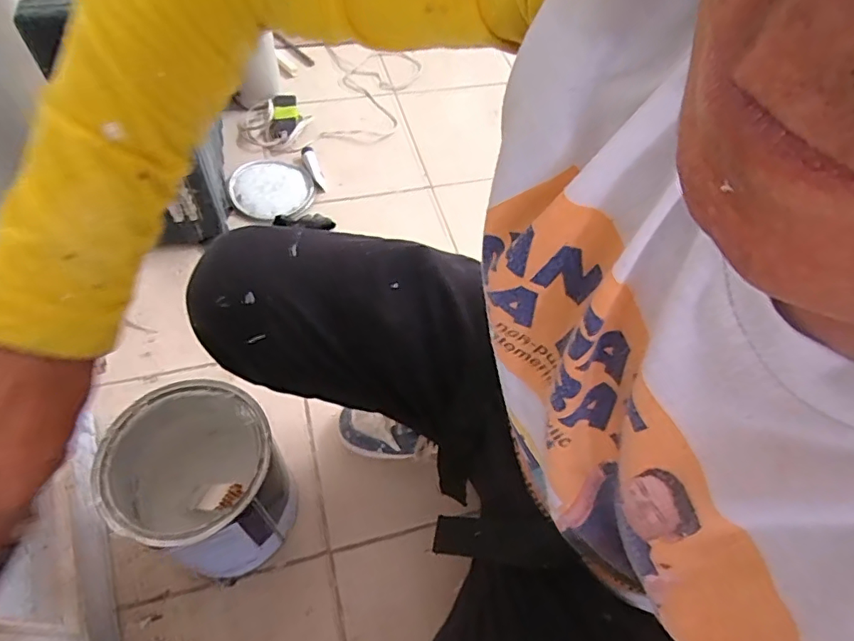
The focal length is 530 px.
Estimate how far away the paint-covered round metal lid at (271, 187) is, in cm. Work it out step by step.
Edge pixels: (227, 190), (315, 190)
True size ≈ 16.2 cm
Apparent size = 315 − 227 = 88 px
Depth = focal length × true size ÷ apparent size = 530 × 16.2 ÷ 88 = 97.6 cm
